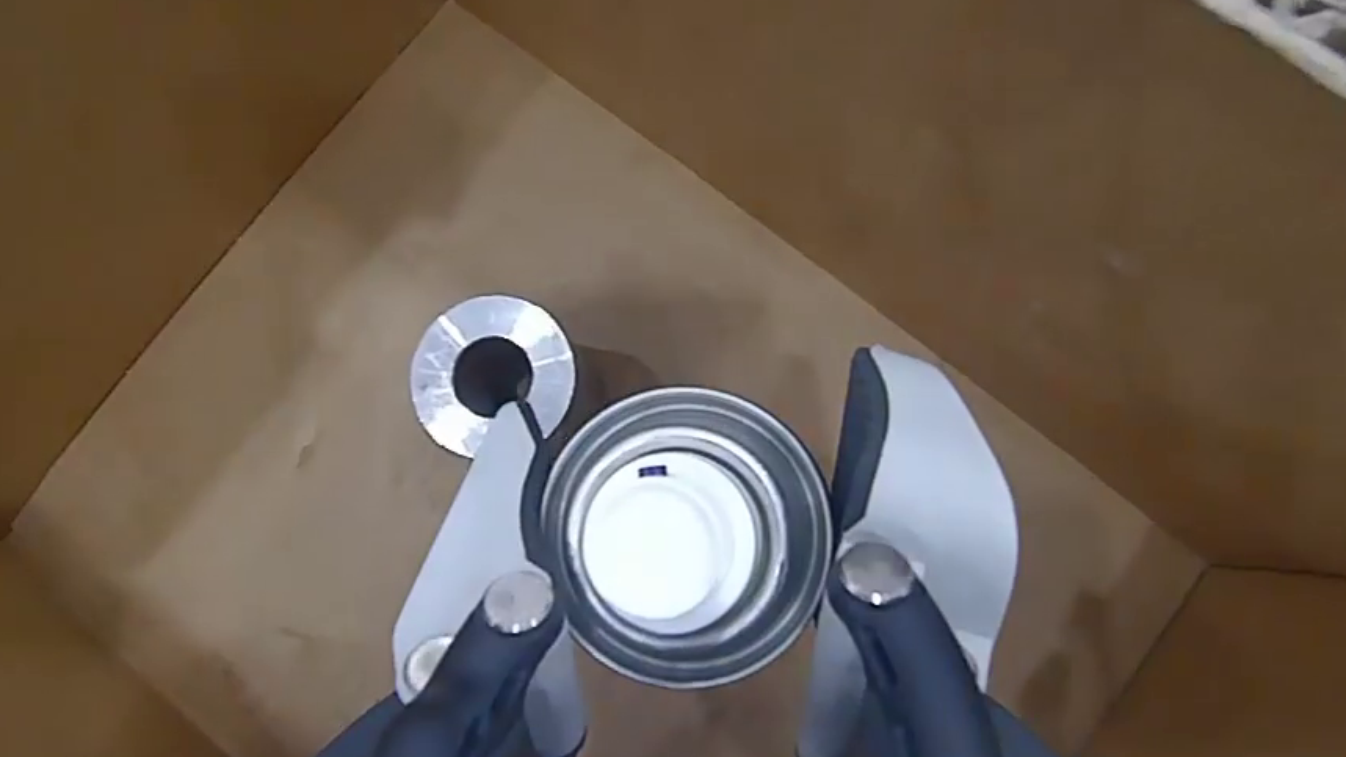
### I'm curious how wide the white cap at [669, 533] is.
Somewhere near 2.3 cm.

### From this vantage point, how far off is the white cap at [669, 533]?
Depth: 10.3 cm.

